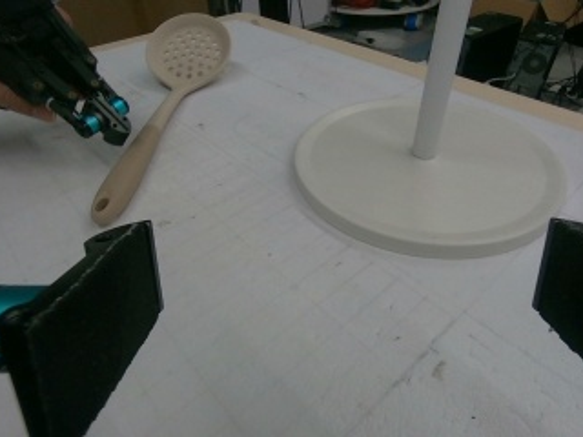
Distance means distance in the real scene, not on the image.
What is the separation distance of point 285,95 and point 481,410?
0.354m

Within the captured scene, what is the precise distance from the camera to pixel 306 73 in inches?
18.86

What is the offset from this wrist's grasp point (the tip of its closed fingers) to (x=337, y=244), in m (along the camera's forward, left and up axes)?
(0.138, -0.017, -0.008)

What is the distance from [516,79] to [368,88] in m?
1.625

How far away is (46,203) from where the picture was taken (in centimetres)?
30.0

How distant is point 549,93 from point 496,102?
1.727 m

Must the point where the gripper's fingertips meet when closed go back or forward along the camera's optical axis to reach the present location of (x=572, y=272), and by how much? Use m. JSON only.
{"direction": "back", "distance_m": 0.024}

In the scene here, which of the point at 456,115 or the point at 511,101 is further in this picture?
the point at 511,101

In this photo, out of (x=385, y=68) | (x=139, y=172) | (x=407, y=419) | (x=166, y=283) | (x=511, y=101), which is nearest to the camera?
(x=407, y=419)

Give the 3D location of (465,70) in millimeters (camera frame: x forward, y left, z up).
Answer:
(1581, -708, 604)

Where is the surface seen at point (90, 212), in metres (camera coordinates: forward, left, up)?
(0.289, 0.145, 0.005)

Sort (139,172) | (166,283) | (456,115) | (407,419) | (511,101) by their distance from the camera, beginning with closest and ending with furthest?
(407,419)
(166,283)
(139,172)
(456,115)
(511,101)

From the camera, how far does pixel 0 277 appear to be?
243 millimetres

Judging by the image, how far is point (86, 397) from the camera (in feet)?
0.214

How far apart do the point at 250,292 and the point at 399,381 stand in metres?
0.092

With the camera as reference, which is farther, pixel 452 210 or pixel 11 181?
pixel 11 181

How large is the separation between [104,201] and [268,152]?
13.5cm

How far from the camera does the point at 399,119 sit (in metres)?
0.354

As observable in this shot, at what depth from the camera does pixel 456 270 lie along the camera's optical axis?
0.229 m

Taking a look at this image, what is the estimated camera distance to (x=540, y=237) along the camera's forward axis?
24.6cm

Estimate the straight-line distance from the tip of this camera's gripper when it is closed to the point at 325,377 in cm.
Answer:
9.7

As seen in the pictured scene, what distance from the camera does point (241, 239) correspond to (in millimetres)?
259

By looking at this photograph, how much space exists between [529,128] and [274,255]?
0.277 m

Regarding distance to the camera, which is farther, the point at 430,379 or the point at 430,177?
the point at 430,177

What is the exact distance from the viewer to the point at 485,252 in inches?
9.18

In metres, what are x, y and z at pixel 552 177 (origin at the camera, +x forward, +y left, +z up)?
(0.276, -0.187, 0.029)

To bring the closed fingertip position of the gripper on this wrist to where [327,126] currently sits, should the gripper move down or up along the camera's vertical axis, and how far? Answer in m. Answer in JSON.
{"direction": "up", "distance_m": 0.090}
